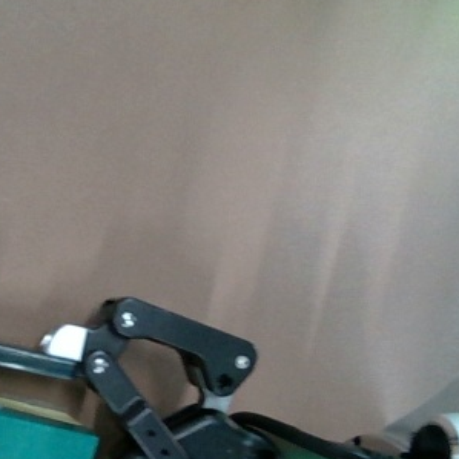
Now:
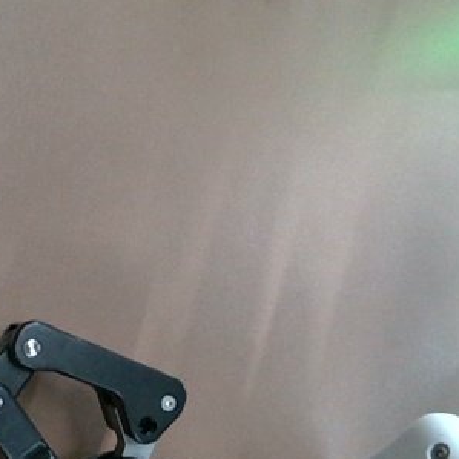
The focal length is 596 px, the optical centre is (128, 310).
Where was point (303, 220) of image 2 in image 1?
[358, 189]
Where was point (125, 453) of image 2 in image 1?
[206, 405]
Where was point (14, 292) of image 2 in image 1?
[106, 271]
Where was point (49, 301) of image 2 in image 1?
[135, 277]
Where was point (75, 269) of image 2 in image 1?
[156, 248]
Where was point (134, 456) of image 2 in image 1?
[214, 407]
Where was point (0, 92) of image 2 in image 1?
[88, 102]
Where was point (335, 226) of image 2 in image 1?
[389, 193]
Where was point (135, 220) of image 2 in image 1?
[205, 202]
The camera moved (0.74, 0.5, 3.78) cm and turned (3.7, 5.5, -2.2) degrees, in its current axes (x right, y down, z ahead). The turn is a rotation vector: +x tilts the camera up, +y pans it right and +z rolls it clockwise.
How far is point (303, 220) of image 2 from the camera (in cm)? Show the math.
Same point in image 1: (358, 189)
Lens distortion: small
Without the rotation = (358, 189) rotated by (-3.7, -5.5, 2.2) degrees = (296, 239)
Parallax in y = 239 - 220 = 19 px
Pixels from centre = 239 - 310 = -71 px
Depth = (focal length * move down - pixels from centre * move ahead) / parallax = (596 * 0.5 - (-71) * 3.78) / 19 = (298 - (-268.38)) / 19 = 566.38 / 19 = 29.8 cm
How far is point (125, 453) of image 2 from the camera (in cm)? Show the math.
Same point in image 1: (206, 405)
Lens distortion: small
Without the rotation = (206, 405) rotated by (-3.7, -5.5, 2.2) degrees = (145, 446)
Parallax in x = 145 - 125 = 20 px
Pixels from centre = 145 - 128 = 17 px
Depth = (focal length * move right - pixels from centre * move ahead) / parallax = (596 * 0.74 - 17 * 3.78) / 20 = (441.04 - 64.26) / 20 = 376.78 / 20 = 18.8 cm
